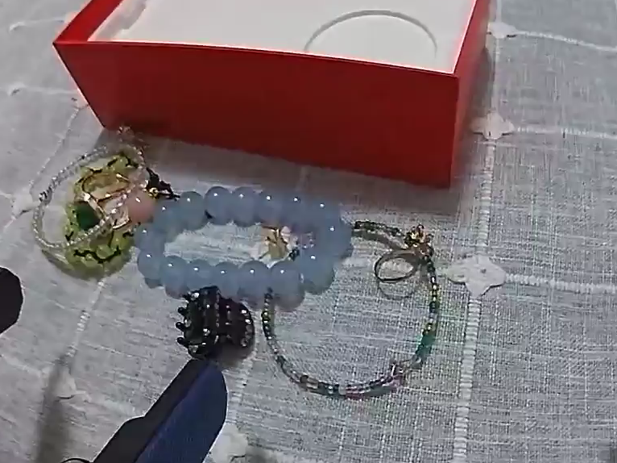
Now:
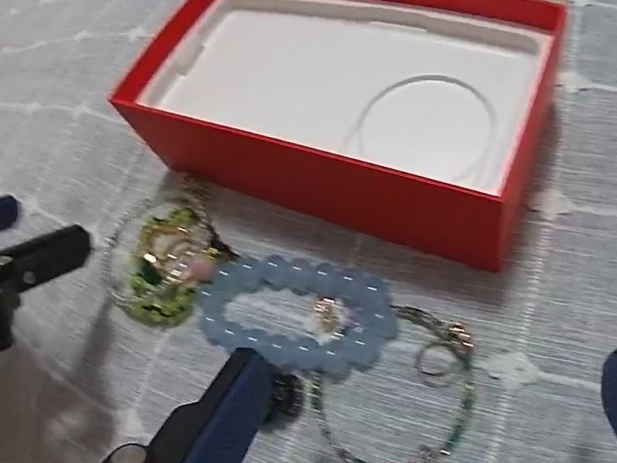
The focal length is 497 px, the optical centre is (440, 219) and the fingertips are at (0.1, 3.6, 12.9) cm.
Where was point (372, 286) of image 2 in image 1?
[323, 204]
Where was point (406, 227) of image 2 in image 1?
[358, 138]
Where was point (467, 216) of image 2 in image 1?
[423, 111]
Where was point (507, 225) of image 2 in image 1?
[459, 126]
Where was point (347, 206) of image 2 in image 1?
[297, 124]
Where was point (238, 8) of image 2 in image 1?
out of view
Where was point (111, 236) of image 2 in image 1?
[44, 193]
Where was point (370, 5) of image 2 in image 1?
out of view
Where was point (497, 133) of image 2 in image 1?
[440, 52]
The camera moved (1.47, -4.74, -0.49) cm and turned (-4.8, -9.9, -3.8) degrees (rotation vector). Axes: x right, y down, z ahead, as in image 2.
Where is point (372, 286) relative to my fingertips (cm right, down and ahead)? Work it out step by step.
Match in image 1: (323, 204)
Lens distortion: small
Without the rotation = (323, 204) rotated by (4.8, 9.9, 3.8) degrees = (413, 158)
Parallax in y = 158 − 286 = -128 px
Pixels from centre = 158 − 219 = -61 px
Depth = (focal length × move down − pixels from centre × move ahead) ÷ parallax = (497 × (-4.74) − (-61) × (-0.49)) ÷ (-128) = (-2355.78 − 29.89) ÷ (-128) = -2385.67 ÷ (-128) = 18.6 cm
Right of the camera = (x − centre x) × depth ÷ focal length = (372 − 440) × 18.6 ÷ 497 = -2.5 cm
Down from the camera = (y − centre y) × depth ÷ focal length = (286 − 219) × 18.6 ÷ 497 = 2.5 cm
From the fingertips = (right, down, depth) − fingertips = (-2.5, 2.5, 18.6) − (0.1, 3.6, 12.9) = (-2.6, -1.1, 5.7) cm
Between the fingers? no
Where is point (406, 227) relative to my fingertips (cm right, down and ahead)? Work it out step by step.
Match in image 1: (358, 138)
Lens distortion: small
Without the rotation = (358, 138) rotated by (4.8, 9.9, 3.8) degrees = (451, 93)
Parallax in y = 93 − 227 = -134 px
Pixels from centre = 93 − 219 = -126 px
Depth = (focal length × move down − pixels from centre × move ahead) ÷ parallax = (497 × (-4.74) − (-126) × (-0.49)) ÷ (-134) = (-2355.78 − 61.74) ÷ (-134) = -2417.52 ÷ (-134) = 18.0 cm
Right of the camera = (x − centre x) × depth ÷ focal length = (406 − 440) × 18.0 ÷ 497 = -1.2 cm
Down from the camera = (y − centre y) × depth ÷ focal length = (227 − 219) × 18.0 ÷ 497 = 0.3 cm
From the fingertips = (right, down, depth) − fingertips = (-1.2, 0.3, 18.0) − (0.1, 3.6, 12.9) = (-1.3, -3.3, 5.1) cm
Between the fingers? no
